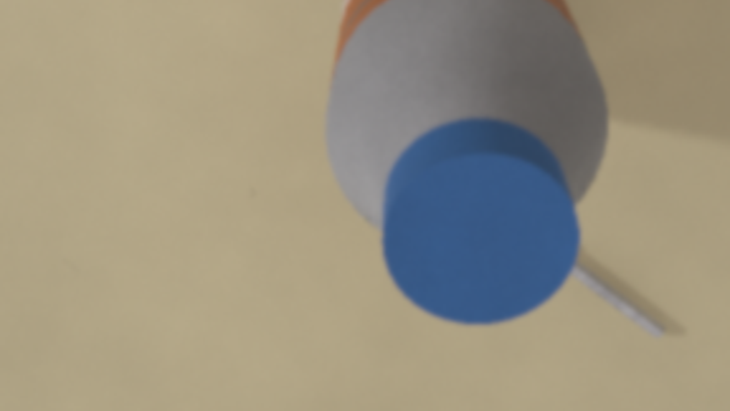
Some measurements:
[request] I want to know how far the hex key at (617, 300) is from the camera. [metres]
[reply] It's 0.309 m away.
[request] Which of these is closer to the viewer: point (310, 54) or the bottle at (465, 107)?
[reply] The bottle at (465, 107) is closer to the camera.
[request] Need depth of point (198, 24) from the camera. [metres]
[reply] 0.277 m, roughly.
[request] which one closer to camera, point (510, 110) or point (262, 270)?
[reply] Closer: point (510, 110)
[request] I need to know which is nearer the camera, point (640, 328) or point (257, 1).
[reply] Should be point (257, 1).
